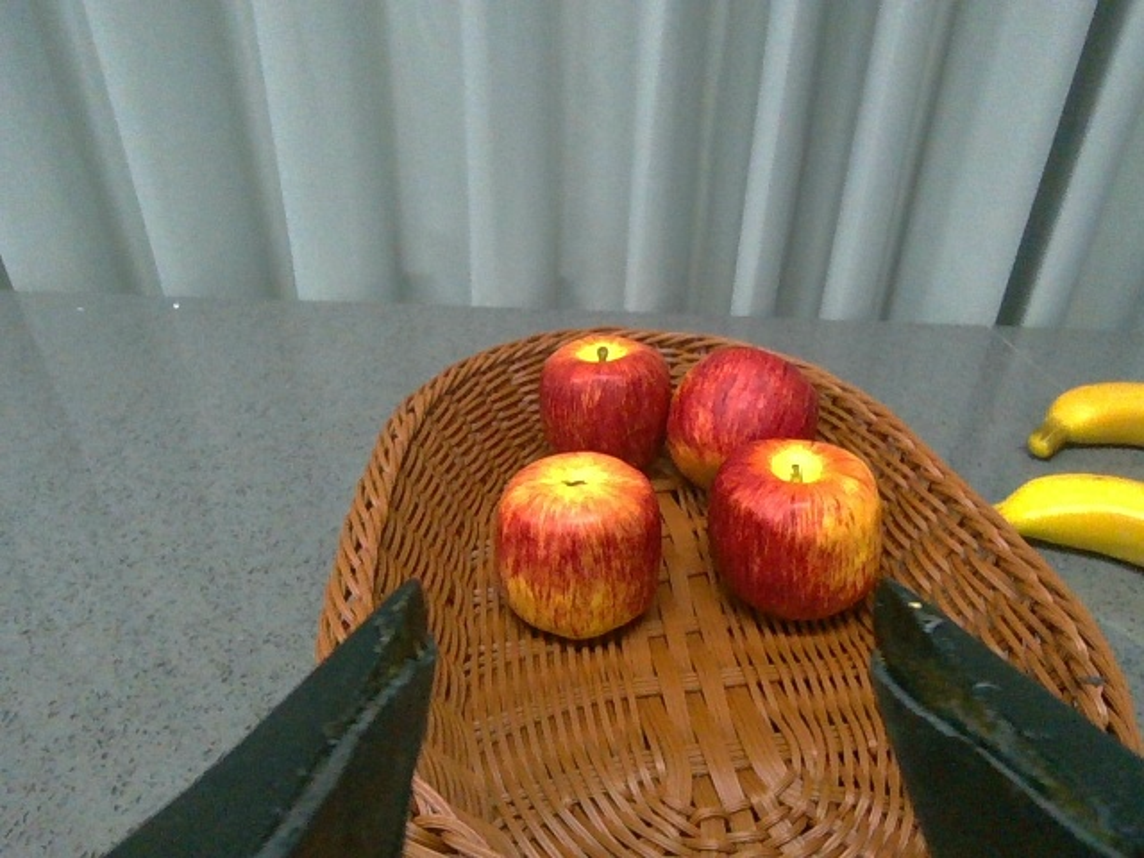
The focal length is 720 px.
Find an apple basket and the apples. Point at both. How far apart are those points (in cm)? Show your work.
Apple basket: at (715, 717), depth ≈ 25.3 cm
Apples: at (576, 542), depth ≈ 25.0 cm
Offset across the image ≈ 8.0 cm
Depth offset = 25.3 − 25.0 = 0.3 cm
Total distance = √(offset across the image² + depth offset²) = √(8.0² + 0.3²) = 8.0 cm
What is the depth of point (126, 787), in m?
0.237
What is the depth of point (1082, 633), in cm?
21.2
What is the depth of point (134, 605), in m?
0.311
